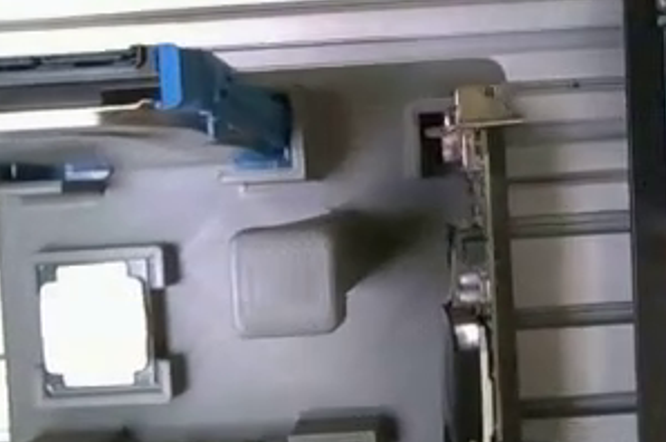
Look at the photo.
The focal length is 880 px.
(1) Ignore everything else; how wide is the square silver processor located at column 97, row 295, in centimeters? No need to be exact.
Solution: About 5 centimeters, judging by the image.
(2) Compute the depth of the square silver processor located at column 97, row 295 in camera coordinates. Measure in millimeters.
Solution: 360 millimeters or so.
